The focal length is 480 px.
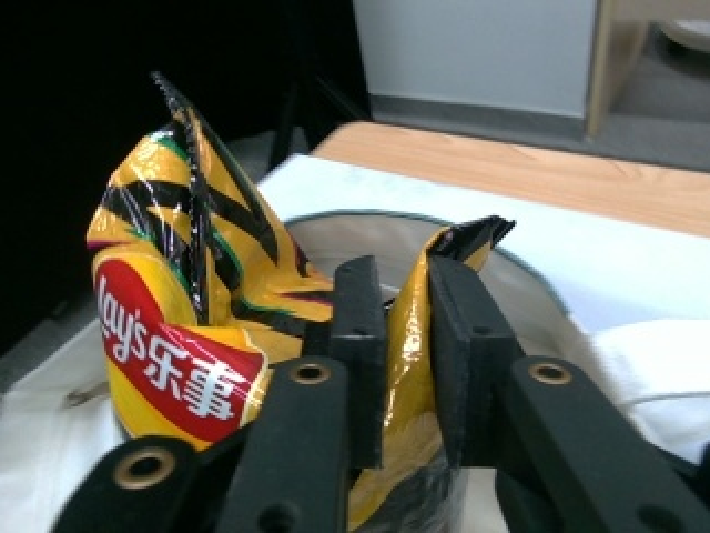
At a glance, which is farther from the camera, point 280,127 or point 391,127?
point 280,127

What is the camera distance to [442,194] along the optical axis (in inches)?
15.03

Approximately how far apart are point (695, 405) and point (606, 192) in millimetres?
267

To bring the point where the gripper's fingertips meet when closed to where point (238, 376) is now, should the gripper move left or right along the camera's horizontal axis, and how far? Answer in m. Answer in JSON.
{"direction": "left", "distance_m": 0.031}

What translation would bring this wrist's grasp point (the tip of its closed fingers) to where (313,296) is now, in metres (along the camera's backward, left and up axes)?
(-0.050, 0.023, -0.004)

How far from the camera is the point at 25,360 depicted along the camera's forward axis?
1.23m

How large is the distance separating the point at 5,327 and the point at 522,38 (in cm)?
149.7

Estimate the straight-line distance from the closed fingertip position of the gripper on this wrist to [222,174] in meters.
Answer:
0.07

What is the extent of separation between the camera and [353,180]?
1.378 ft

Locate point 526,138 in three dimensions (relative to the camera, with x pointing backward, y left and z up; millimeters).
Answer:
(-1390, -499, 370)

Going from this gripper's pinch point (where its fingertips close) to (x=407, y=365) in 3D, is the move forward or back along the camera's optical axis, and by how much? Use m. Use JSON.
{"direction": "back", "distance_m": 0.025}

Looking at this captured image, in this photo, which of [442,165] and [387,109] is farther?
[387,109]

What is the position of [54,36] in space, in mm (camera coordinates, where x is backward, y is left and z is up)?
(-1009, 631, 483)

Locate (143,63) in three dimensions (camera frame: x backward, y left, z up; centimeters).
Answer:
(-115.9, 51.0, 49.0)

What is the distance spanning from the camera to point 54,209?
1.14 metres

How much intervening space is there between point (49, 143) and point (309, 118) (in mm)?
674

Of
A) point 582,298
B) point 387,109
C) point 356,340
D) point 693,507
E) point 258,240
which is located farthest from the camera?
point 387,109

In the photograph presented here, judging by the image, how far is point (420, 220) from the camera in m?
0.20

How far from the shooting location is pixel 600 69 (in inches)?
48.26

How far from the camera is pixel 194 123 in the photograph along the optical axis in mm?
145

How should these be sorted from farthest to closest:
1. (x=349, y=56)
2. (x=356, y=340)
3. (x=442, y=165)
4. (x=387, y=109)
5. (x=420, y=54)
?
(x=387, y=109), (x=420, y=54), (x=349, y=56), (x=442, y=165), (x=356, y=340)

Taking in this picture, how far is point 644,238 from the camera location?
0.999 feet

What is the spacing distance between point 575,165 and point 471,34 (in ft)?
3.61

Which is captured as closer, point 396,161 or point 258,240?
point 258,240

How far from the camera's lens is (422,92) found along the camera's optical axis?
1.54 m

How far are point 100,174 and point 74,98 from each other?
18.5cm

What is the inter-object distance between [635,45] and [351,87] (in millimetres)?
905
